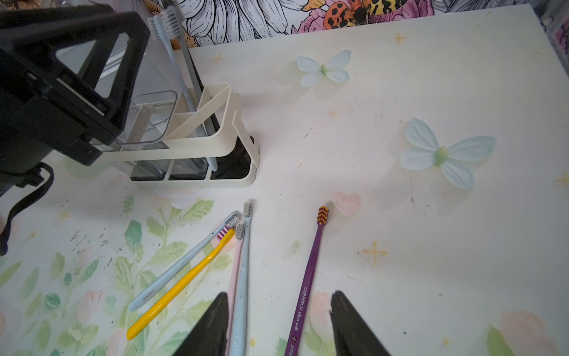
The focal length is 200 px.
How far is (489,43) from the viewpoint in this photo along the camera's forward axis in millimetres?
331

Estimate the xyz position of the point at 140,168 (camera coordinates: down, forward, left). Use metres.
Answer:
(-0.026, 0.330, 0.230)

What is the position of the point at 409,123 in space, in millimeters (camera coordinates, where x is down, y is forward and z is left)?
(-89, 303, -199)

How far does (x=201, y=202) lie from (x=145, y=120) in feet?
0.440

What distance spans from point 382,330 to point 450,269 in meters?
0.100

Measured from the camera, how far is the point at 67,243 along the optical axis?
347 millimetres

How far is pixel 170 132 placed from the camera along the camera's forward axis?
23.6cm

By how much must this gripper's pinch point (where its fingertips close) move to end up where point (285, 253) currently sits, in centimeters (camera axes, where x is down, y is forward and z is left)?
(3.4, 17.1, -0.7)

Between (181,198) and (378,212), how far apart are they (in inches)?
11.93

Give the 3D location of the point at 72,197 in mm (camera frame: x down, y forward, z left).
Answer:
(20, 387, 402)

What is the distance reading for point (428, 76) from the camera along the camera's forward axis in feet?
1.081

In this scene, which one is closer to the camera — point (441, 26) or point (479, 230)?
point (479, 230)

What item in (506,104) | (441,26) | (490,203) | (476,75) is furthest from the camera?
(441,26)

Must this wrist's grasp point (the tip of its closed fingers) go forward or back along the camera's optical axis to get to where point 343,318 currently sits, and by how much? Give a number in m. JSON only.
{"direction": "back", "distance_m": 0.019}

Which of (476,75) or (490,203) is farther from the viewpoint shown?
(476,75)

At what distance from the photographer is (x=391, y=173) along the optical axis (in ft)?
0.915

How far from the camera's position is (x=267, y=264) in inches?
10.44

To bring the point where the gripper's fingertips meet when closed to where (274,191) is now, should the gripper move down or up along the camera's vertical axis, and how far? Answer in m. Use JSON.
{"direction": "up", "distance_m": 0.042}

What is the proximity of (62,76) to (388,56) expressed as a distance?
0.441 m

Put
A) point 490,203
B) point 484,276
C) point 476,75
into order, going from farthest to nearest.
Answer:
point 476,75, point 490,203, point 484,276

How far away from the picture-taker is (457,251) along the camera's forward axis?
8.98 inches

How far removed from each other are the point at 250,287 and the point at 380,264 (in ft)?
0.537

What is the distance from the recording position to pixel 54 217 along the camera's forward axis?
376 mm

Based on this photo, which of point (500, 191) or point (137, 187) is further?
point (137, 187)

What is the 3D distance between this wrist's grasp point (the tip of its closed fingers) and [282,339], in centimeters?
17.6

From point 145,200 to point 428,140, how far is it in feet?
1.514

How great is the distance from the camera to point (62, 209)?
380 mm
